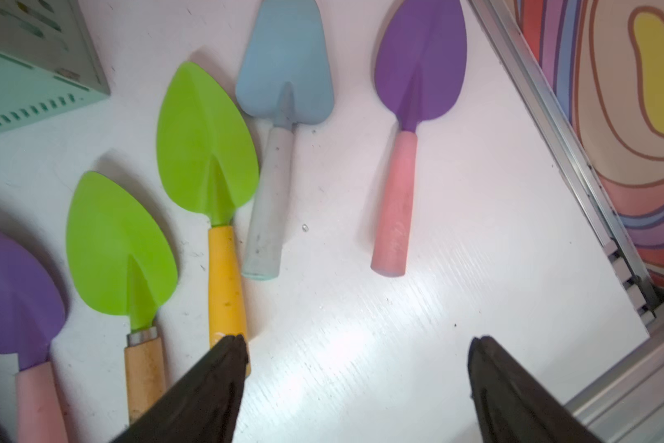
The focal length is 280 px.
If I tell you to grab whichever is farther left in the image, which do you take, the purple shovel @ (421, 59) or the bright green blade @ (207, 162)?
The bright green blade.
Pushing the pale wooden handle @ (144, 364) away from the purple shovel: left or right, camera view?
Left.
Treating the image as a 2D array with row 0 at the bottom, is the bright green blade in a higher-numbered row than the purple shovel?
No.
